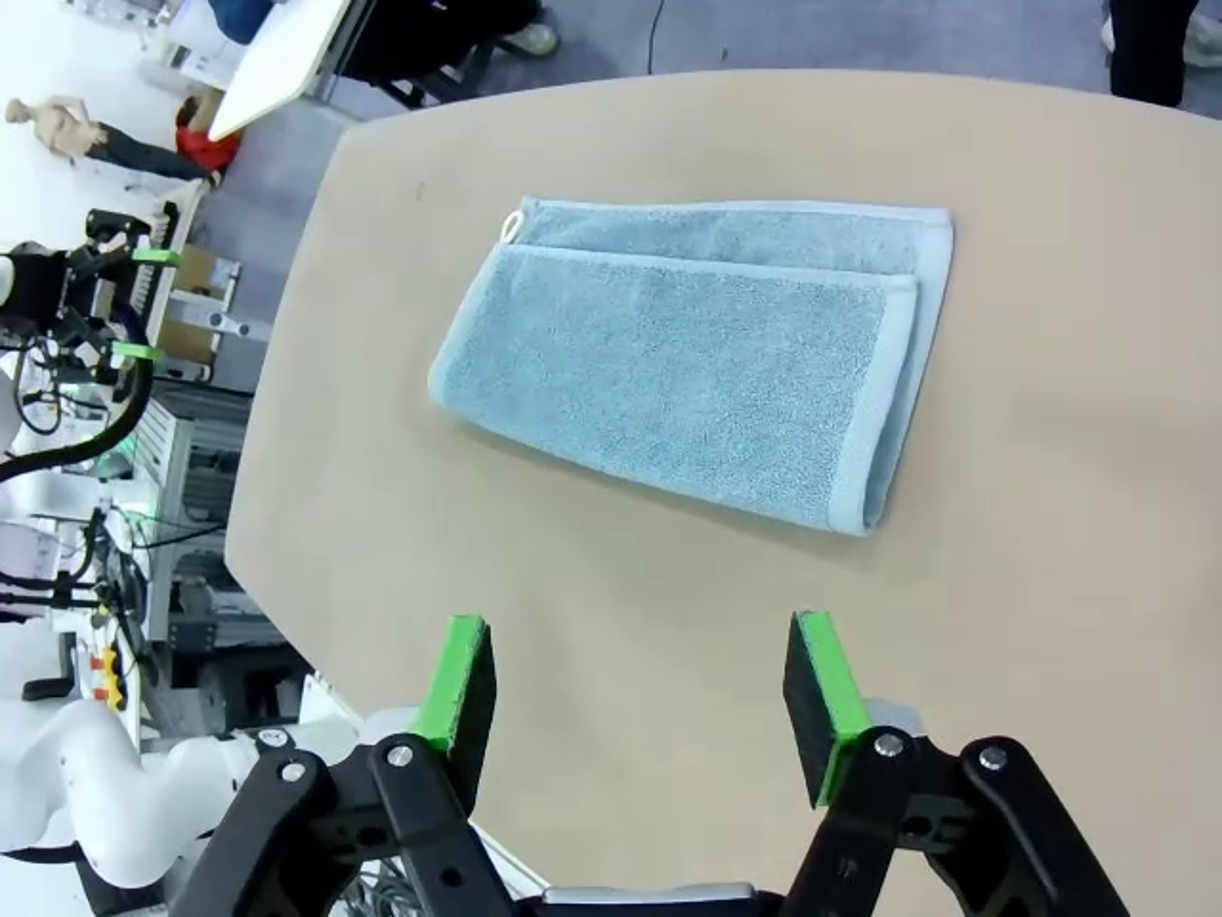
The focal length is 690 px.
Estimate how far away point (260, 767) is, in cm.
8.9
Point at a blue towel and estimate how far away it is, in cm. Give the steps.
Location: (728, 383)
Endpoints: (642, 482), (692, 260)
Size in the image = √((692 − 642)² + (482 − 260)²) = 228 px
True size ≈ 14.6 cm
Distance from the camera = focal length × true size ÷ size in the image = 690 × 14.6 ÷ 228 = 44.2 cm
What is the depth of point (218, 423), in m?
1.602
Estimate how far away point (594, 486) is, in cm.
46.1
